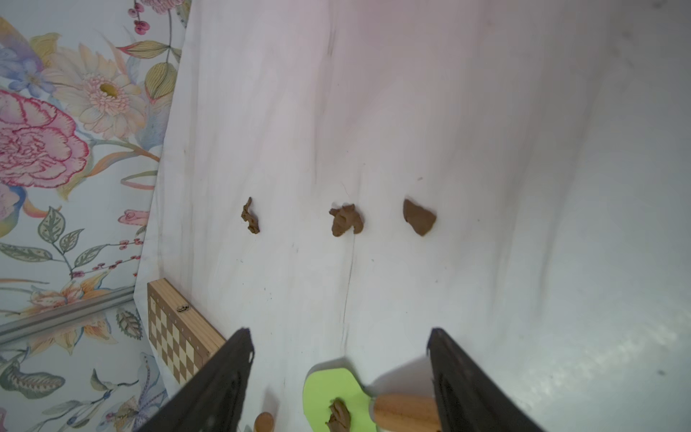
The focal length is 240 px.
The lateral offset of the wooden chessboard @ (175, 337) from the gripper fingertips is 10.8 inches left.
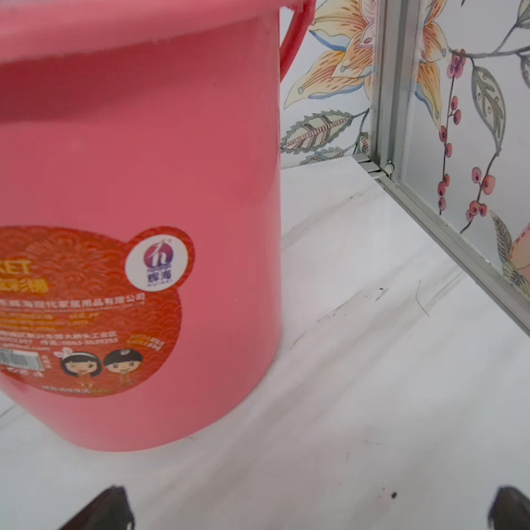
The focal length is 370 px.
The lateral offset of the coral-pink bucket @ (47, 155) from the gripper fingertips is 2.7 inches left.
